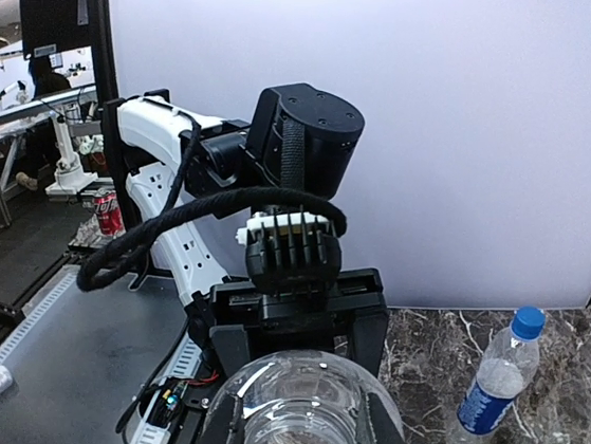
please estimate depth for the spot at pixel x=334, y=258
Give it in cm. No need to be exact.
13cm.
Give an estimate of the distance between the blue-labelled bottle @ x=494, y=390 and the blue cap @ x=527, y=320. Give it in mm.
87mm.
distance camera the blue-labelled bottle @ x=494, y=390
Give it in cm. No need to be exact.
30cm.
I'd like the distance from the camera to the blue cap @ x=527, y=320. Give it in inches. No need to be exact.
11in.
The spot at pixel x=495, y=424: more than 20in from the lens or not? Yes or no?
No.
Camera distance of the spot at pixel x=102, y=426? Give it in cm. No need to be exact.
41cm.
